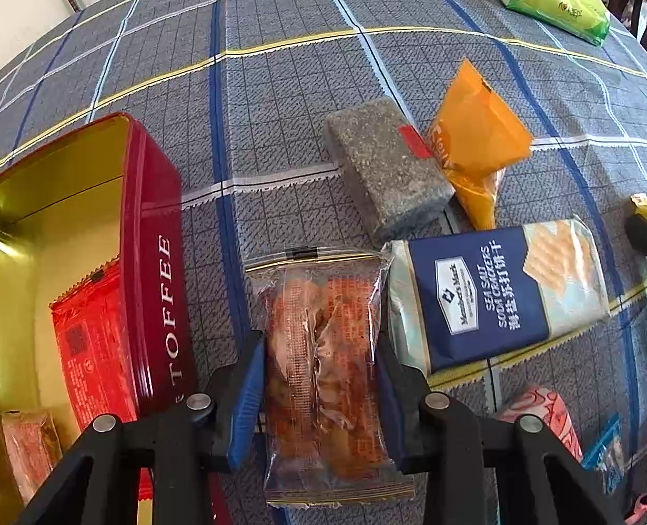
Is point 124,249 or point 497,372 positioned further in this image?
point 497,372

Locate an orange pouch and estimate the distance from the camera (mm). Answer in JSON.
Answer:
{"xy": [475, 148], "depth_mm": 120}

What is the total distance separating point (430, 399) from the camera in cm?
7.7

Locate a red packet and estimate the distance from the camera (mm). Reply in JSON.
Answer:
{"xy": [92, 347], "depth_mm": 117}

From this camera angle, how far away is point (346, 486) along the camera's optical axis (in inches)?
3.59

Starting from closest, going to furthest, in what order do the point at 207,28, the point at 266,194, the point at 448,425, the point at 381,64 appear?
the point at 448,425 < the point at 266,194 < the point at 381,64 < the point at 207,28

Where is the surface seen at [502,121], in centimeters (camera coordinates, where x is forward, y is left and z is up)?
(10.9, -7.4, 5.8)

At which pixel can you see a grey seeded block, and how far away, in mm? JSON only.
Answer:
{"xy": [386, 168], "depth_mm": 125}

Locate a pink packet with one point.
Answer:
[547, 415]

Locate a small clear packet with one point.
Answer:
(29, 452)

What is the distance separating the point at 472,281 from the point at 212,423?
0.348ft

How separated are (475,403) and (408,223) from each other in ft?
0.278

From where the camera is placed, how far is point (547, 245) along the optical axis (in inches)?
4.92

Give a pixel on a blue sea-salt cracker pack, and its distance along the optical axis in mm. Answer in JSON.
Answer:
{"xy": [495, 289], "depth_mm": 120}

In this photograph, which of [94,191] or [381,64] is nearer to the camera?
[94,191]

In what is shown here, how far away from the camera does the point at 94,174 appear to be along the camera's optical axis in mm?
145

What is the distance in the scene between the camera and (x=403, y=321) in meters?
0.120

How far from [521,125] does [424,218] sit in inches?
2.24

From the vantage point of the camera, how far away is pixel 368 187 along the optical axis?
12.3 cm

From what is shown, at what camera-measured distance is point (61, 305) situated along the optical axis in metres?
0.127

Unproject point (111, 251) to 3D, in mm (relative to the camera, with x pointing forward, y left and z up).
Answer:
(146, 113, 6)

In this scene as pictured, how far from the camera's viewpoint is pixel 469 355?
0.372ft

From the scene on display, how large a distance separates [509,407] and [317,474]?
8.5 centimetres
